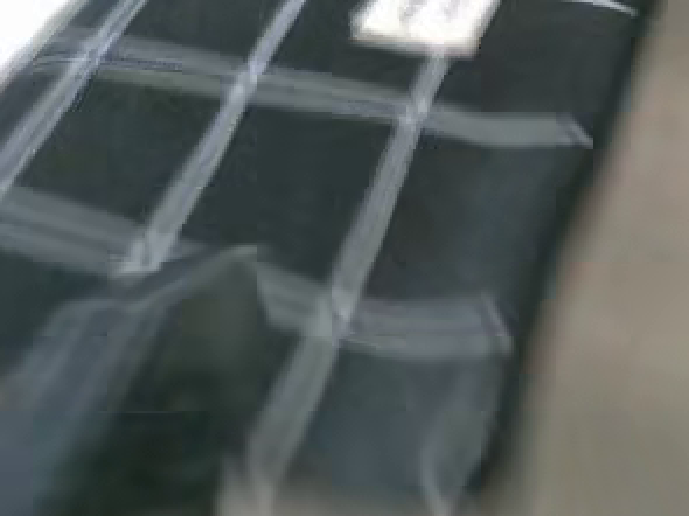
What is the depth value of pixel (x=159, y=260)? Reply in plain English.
The camera's distance to pixel (x=159, y=260) comes out to 13.9 cm.

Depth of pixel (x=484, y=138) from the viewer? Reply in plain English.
The camera sees pixel (x=484, y=138) at a depth of 14.6 cm.

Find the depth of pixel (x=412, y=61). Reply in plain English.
From the viewpoint of this photo, pixel (x=412, y=61) is 15.9 cm away.

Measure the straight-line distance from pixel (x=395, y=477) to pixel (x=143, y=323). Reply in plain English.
A string stretched from pixel (x=395, y=477) to pixel (x=143, y=323) would measure 4.7 cm.

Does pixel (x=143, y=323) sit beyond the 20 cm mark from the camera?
no

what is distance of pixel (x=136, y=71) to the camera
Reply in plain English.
Along the camera's viewing axis, pixel (x=136, y=71) is 16.5 cm out.

